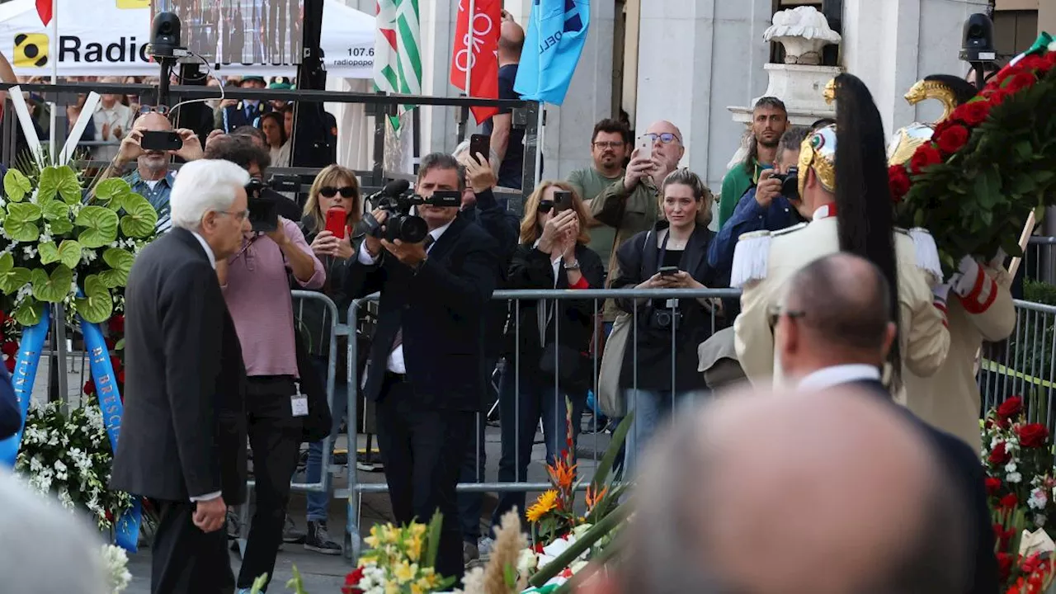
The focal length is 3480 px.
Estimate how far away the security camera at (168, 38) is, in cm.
1903.1
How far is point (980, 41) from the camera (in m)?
18.141
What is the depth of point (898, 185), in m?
9.953
